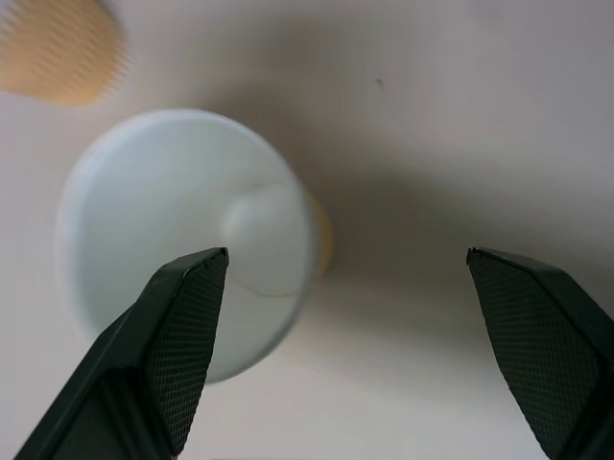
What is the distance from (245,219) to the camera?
16.9 cm

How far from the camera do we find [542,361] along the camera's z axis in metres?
0.072

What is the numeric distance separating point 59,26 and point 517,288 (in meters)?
0.194

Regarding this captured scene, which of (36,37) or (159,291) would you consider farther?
(36,37)

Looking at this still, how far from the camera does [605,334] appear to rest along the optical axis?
0.062 m

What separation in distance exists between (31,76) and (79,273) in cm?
9.7

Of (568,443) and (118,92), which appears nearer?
(568,443)

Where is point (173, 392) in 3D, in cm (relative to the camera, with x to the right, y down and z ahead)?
(-2.4, 2.9, 6.7)

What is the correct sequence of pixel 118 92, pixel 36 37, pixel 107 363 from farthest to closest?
pixel 118 92 → pixel 36 37 → pixel 107 363

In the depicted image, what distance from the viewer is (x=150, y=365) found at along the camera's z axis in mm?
60

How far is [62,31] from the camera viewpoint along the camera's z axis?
0.159m

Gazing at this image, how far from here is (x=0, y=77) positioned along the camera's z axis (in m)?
0.149

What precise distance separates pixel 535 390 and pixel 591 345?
0.062 feet

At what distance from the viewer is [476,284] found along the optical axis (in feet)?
0.329

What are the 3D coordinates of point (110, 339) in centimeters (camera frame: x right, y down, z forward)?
(-3.3, 1.8, 6.3)

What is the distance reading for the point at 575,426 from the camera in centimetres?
6.4

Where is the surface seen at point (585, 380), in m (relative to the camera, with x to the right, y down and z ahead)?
(0.046, 0.025, 0.061)

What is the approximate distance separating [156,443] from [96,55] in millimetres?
185

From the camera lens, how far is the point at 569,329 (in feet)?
0.212

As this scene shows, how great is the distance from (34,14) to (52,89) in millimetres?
37

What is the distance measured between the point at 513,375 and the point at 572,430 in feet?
0.057

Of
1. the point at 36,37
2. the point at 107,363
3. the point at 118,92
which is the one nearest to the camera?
the point at 107,363
